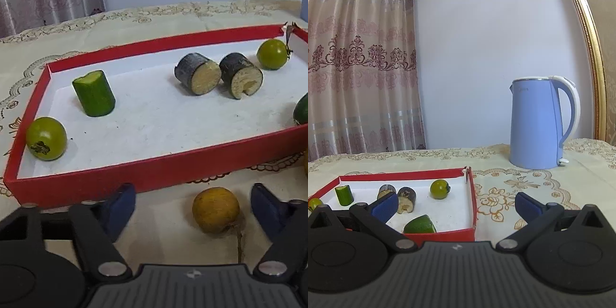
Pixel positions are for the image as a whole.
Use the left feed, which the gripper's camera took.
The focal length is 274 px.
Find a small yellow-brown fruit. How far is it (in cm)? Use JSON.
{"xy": [216, 210], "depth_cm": 14.6}
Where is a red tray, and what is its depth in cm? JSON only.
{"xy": [196, 168], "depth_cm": 17.5}
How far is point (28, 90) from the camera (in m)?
0.309
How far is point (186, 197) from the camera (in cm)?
17.6
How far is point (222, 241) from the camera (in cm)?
14.8
